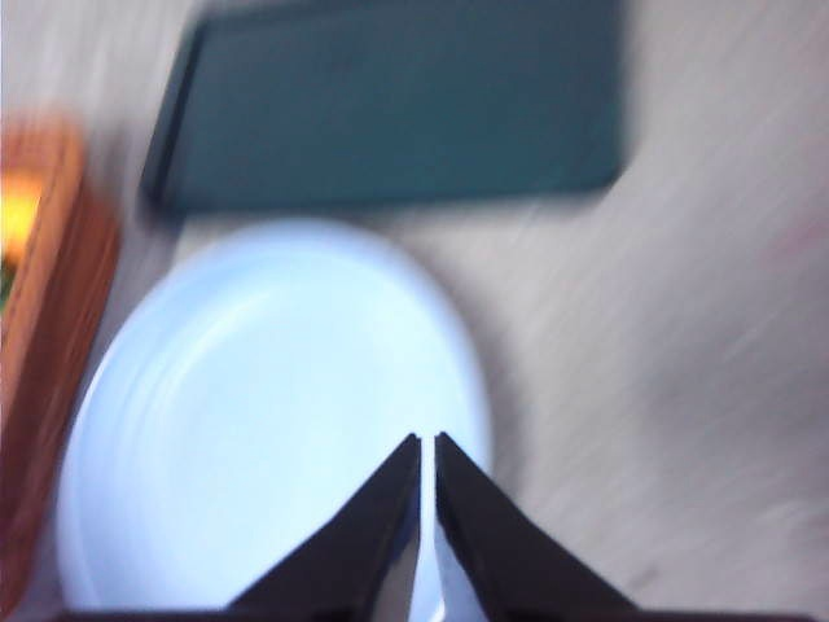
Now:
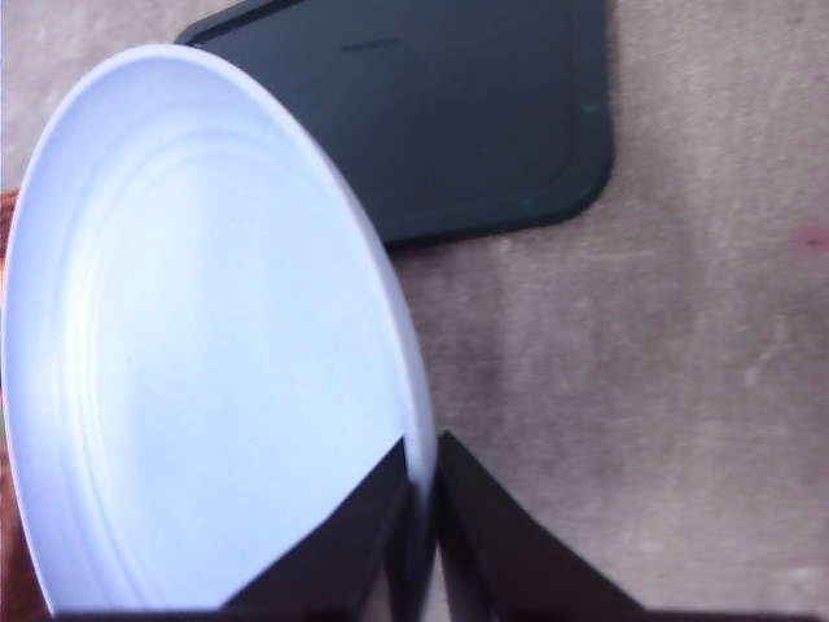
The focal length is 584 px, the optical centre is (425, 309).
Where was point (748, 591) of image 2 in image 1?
[708, 539]
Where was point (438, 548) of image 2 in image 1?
on the gripper
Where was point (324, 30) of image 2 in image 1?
[357, 28]
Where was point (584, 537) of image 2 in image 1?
[568, 491]
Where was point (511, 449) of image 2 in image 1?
[505, 413]
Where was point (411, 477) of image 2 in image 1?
on the gripper
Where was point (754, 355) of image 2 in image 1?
[725, 345]
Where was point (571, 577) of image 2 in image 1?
on the gripper
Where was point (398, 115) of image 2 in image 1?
[423, 113]
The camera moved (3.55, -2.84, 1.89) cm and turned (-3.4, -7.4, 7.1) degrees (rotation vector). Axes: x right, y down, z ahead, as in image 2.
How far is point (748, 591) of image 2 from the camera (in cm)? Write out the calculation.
Match in image 1: (708, 539)
Lens distortion: small
Without the rotation = (708, 539) rotated by (3.4, 7.4, -7.1) degrees = (827, 473)
Disparity in y = 473 - 591 = -118 px
Pixels from centre = 473 - 309 = 164 px
Depth = (focal length · move down - pixels from centre · move ahead) / disparity = (584 · (-2.84) - 164 · 1.89) / (-118) = (-1658.56 - 309.96) / (-118) = -1968.52 / (-118) = 16.7 cm
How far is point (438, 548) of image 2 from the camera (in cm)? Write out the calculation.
Match in image 1: it moves with the camera, so can't triangulate
Estimated depth ≈ 10.9 cm
